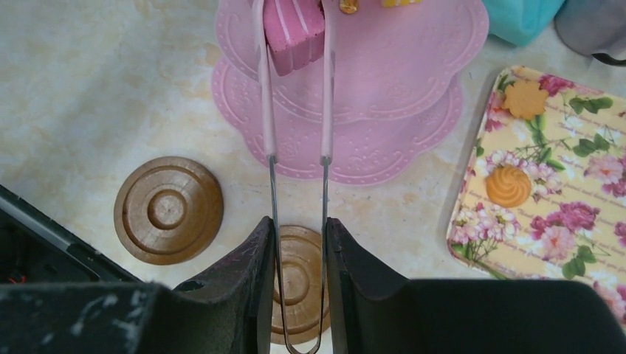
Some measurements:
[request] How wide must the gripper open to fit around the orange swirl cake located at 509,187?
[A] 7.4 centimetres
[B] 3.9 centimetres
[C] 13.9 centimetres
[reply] [B] 3.9 centimetres
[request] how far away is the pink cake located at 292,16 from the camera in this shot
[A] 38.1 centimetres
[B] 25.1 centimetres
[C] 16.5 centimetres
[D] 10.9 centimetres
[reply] [C] 16.5 centimetres
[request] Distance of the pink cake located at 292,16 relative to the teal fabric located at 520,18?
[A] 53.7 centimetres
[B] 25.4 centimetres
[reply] [B] 25.4 centimetres
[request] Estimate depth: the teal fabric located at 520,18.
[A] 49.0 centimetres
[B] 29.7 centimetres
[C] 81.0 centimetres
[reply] [B] 29.7 centimetres
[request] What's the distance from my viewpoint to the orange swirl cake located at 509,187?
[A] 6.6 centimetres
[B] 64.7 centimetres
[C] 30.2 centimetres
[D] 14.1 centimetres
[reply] [C] 30.2 centimetres
